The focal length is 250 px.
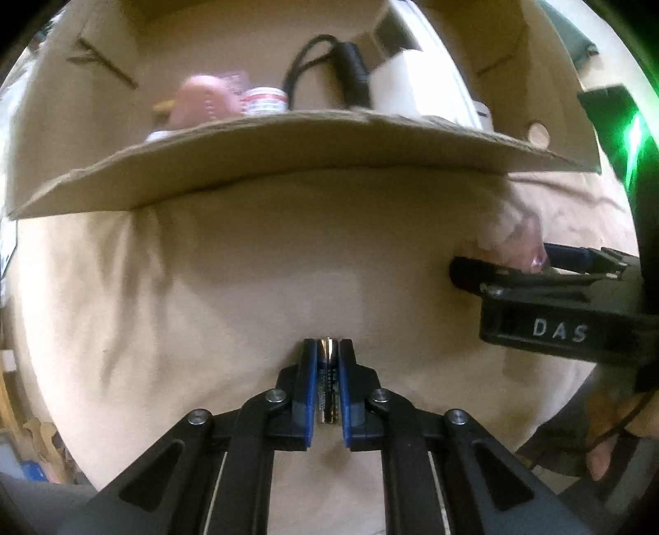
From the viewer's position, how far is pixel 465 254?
0.393ft

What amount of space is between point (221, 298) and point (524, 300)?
119 mm

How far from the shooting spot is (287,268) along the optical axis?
0.358 feet

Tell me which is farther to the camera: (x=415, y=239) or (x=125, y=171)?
(x=415, y=239)

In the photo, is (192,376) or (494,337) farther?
(192,376)

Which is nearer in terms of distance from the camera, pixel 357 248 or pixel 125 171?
pixel 125 171

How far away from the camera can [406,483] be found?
41 mm

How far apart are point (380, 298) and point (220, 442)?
0.284 feet

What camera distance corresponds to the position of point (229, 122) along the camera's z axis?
1.74 inches

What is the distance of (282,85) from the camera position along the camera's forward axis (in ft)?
0.37

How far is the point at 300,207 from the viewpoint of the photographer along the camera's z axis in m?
0.11

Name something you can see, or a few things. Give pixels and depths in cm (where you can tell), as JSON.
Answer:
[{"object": "comb", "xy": [523, 239], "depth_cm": 12.8}, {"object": "black flashlight", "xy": [350, 70], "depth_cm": 10.6}, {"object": "beige bedding", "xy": [206, 280], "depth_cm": 10.5}, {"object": "box", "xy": [288, 148]}, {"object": "small battery", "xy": [328, 379], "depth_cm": 10.3}]

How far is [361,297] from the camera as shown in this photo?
0.11 meters

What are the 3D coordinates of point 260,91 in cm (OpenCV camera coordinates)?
(-3.3, -9.2, 9.5)

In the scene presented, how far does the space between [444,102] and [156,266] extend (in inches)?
6.25

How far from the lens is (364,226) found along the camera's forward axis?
0.382 feet

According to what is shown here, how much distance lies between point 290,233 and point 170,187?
0.06m

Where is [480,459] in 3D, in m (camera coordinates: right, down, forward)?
(0.041, 0.049, 0.047)
